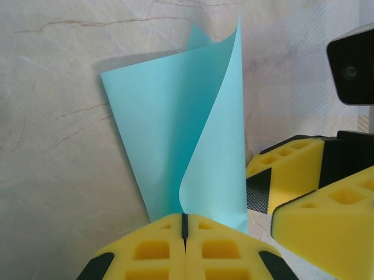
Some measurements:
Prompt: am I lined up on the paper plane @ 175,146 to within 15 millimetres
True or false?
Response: false

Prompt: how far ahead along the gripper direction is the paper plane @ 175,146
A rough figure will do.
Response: about 2 centimetres

